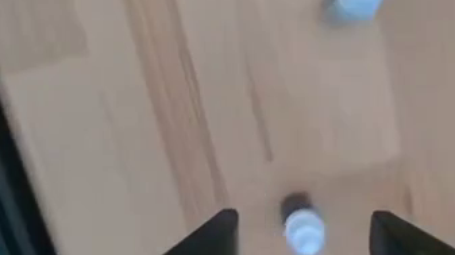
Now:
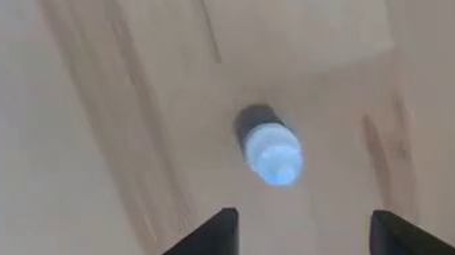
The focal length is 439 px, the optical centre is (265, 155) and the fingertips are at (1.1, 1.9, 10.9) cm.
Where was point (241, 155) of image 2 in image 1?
[283, 229]
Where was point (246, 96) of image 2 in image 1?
[290, 185]
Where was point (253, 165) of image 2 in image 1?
[289, 238]
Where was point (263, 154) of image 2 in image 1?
[297, 231]
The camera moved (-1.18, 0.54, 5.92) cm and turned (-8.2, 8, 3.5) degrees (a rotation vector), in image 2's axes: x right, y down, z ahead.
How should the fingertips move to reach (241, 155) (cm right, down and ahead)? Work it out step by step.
In image 1: (283, 229)
Lens distortion: small
With the camera's turn undone = (283, 229) rotated by (8.2, -8, -3.5) degrees = (224, 166)
Disparity in x = 224 - 241 = -17 px
Pixels from centre = 224 - 265 = -41 px
Depth = (focal length * move right - pixels from centre * move ahead) / disparity = (439 * (-1.18) - (-41) * 5.92) / (-17) = (-518.02 - (-242.72)) / (-17) = -275.3 / (-17) = 16.2 cm
Right of the camera = (x - centre x) * depth / focal length = (241 - 265) * 16.2 / 439 = -0.9 cm
Down from the camera = (y - centre y) * depth / focal length = (155 - 155) * 16.2 / 439 = 0.0 cm
From the fingertips = (right, down, depth) - fingertips = (-0.9, 0.0, 16.2) - (1.1, 1.9, 10.9) = (-2.0, -1.9, 5.3) cm
Between the fingers? no
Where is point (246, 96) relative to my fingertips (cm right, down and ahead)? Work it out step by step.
In image 1: (290, 185)
Lens distortion: small
With the camera's turn undone = (290, 185) rotated by (8.2, -8, -3.5) degrees = (228, 122)
Disparity in y = 122 - 96 = 26 px
Pixels from centre = 122 - 155 = -33 px
Depth = (focal length * move down - pixels from centre * move ahead) / disparity = (439 * 0.54 - (-33) * 5.92) / 26 = (237.06 - (-195.36)) / 26 = 432.42 / 26 = 16.6 cm
Right of the camera = (x - centre x) * depth / focal length = (246 - 265) * 16.6 / 439 = -0.7 cm
Down from the camera = (y - centre y) * depth / focal length = (96 - 155) * 16.6 / 439 = -2.2 cm
From the fingertips = (right, down, depth) - fingertips = (-0.7, -2.2, 16.6) - (1.1, 1.9, 10.9) = (-1.8, -4.1, 5.7) cm
Between the fingers? no
